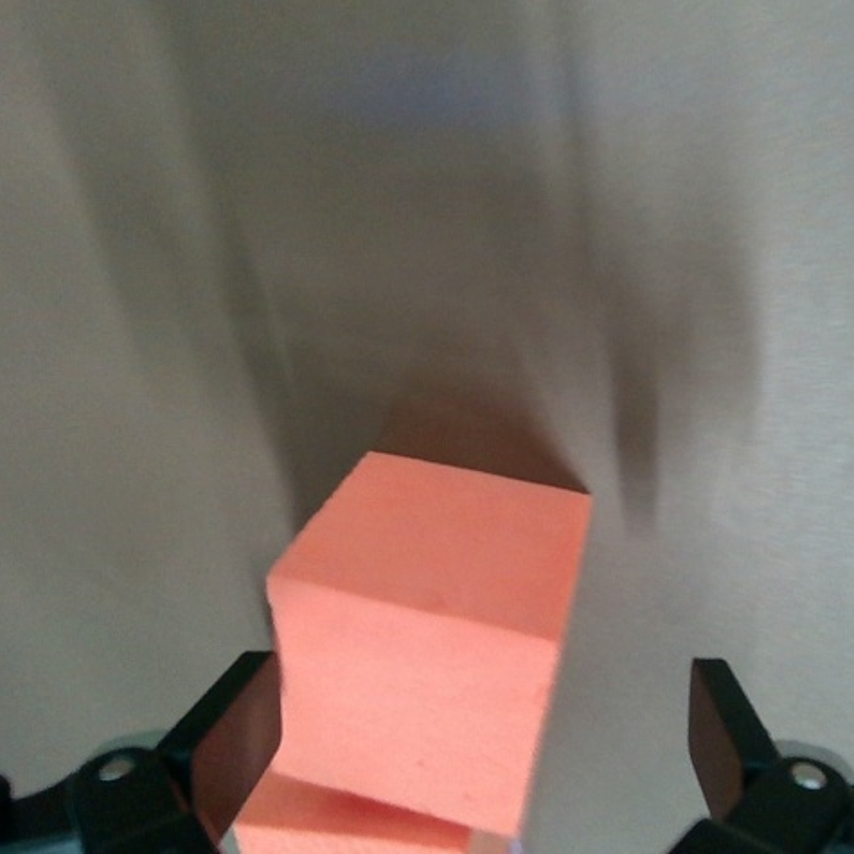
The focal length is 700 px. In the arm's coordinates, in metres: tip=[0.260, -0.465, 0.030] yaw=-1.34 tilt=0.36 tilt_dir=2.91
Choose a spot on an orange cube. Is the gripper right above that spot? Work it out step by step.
Orange cube: pixel (427, 648)
Going straight down, the gripper lands at: (486, 693)
Error right in the picture ≈ -0.006 m
Error up in the picture ≈ 0.029 m
Picture right, in the arm's axes = (cos(yaw), sin(yaw)) = (cos(-1.34), sin(-1.34)) = (0.229, -0.973)
Picture up, in the arm's axes = (-sin(yaw), cos(yaw)) = (0.973, 0.229)
Move = error right · picture right + error up · picture up = -0.006 · (0.229, -0.973) + 0.029 · (0.973, 0.229) = (0.027, 0.012) m
Goal = tip + move = (0.260, -0.465) + (0.027, 0.012) = (0.287, -0.453) m
Length of the move = √(0.027² + 0.012²) = 0.030 m
Lined up (within 0.02 m)? 0.030 ≥ 0.02, so no
